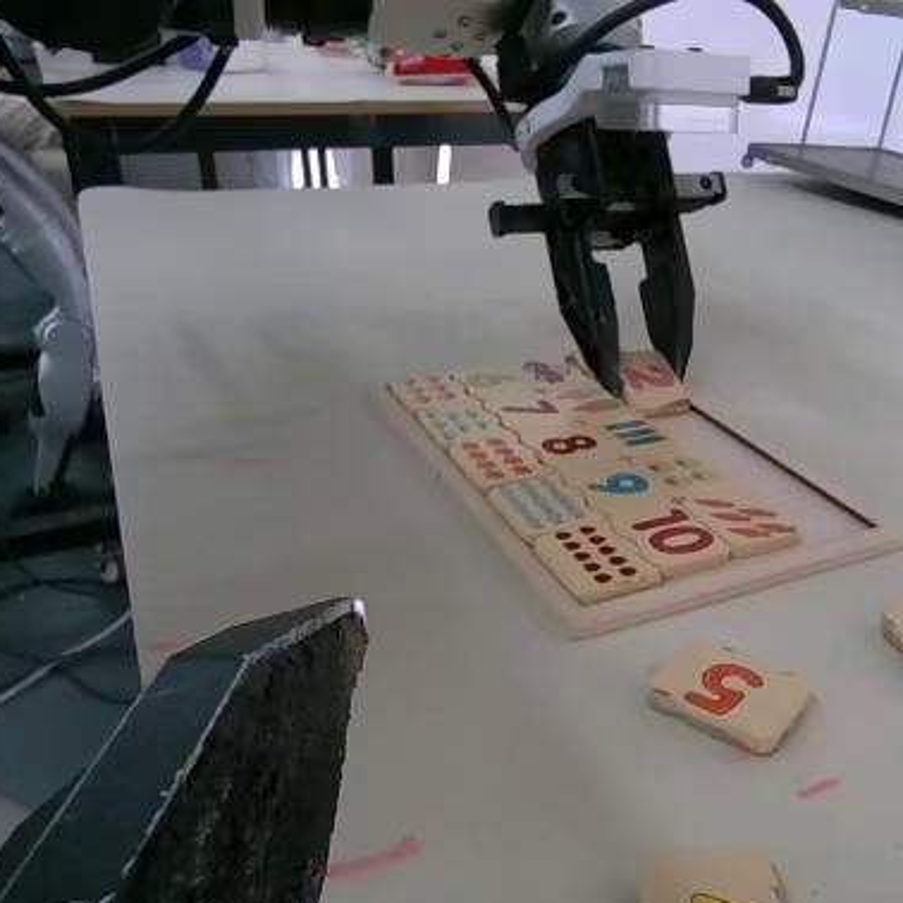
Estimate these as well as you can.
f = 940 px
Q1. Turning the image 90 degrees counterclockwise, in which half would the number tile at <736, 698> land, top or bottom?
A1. Top.

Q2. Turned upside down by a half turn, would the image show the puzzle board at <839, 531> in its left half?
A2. Yes.

